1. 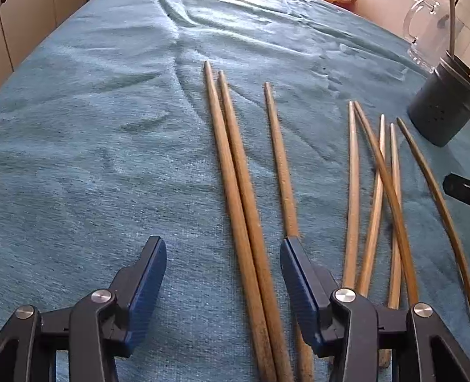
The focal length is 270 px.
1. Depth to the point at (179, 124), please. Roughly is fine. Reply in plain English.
0.18 meters, roughly.
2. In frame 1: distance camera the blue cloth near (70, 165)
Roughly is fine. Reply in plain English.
That's 0.14 meters.
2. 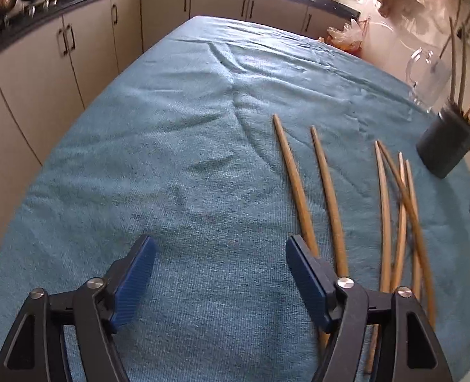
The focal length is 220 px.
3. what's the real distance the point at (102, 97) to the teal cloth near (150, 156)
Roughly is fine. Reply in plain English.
approx 0.11 meters
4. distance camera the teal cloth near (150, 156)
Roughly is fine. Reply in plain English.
Somewhere near 0.16 meters.
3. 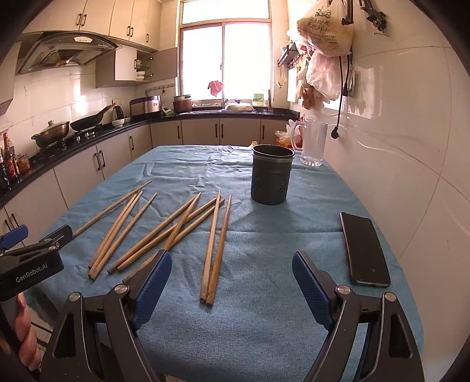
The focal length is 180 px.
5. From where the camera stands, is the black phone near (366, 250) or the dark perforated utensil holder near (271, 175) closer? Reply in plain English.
The black phone.
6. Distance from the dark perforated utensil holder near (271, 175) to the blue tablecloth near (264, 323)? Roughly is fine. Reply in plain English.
Straight line: 0.24 meters.
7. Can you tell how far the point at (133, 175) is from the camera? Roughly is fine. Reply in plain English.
0.46 meters or so.
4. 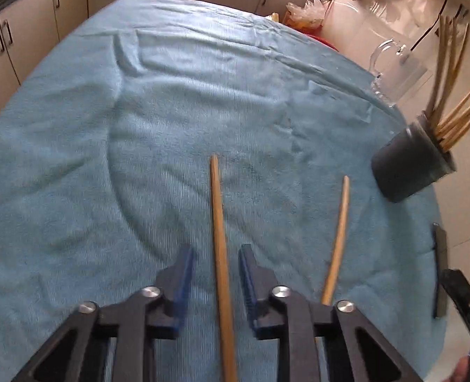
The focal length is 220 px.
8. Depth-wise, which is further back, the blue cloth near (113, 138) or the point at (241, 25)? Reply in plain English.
The more distant is the point at (241, 25).
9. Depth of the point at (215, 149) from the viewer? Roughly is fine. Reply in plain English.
Close to 0.16 meters.
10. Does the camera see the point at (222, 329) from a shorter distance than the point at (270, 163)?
Yes.
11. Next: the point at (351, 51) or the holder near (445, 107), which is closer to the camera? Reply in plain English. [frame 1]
The holder near (445, 107), it seems.
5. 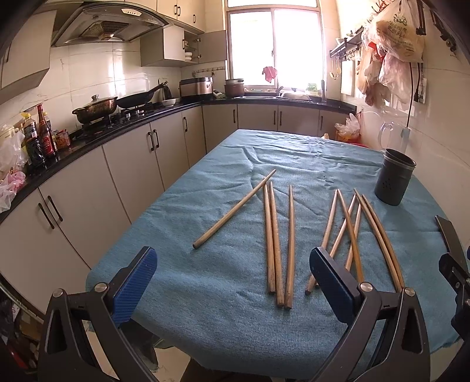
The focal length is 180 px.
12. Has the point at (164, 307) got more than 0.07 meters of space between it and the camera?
Yes.
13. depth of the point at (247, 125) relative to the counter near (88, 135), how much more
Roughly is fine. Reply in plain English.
The gap is 0.83 meters.
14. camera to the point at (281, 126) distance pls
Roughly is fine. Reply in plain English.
Around 1.49 meters.
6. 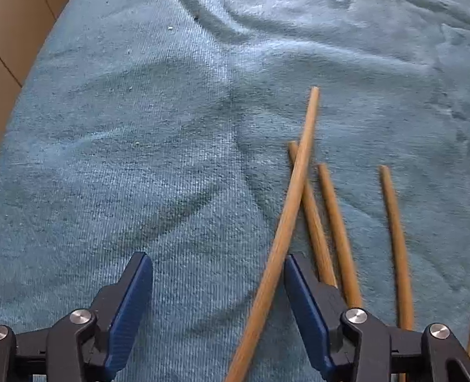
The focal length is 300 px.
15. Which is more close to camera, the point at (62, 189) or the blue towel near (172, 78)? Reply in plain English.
The point at (62, 189).
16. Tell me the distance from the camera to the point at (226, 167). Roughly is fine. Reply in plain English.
0.14 meters from the camera.
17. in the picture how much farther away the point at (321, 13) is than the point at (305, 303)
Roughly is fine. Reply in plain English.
About 0.10 meters further away.
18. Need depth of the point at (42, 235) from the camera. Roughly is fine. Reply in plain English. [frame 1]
Approximately 0.12 meters.
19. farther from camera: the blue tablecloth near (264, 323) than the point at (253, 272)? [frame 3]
No.
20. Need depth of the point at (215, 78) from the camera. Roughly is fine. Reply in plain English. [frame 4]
It's 0.20 meters away.
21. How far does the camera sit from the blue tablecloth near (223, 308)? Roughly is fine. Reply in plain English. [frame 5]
0.15 meters from the camera.
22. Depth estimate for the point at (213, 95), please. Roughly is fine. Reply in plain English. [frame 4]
About 0.19 meters from the camera.
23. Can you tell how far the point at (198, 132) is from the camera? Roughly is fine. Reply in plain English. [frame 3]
I'd estimate 1.57 meters.
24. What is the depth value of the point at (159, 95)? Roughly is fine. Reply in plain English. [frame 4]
Its depth is about 0.17 meters.
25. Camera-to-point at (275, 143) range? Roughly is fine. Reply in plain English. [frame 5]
I'd estimate 0.56 meters.
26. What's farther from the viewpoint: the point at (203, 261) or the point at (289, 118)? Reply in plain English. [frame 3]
The point at (289, 118), it's more distant.
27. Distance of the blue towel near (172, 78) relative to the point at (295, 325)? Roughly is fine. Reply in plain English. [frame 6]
Close to 0.15 meters.
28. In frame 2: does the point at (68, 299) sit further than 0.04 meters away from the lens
Yes.
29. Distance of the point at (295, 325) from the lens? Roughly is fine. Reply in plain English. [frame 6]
The point at (295, 325) sits about 0.12 meters away.
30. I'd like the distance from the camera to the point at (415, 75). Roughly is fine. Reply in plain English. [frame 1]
0.39 meters from the camera.
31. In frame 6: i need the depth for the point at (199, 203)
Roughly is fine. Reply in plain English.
0.14 meters.
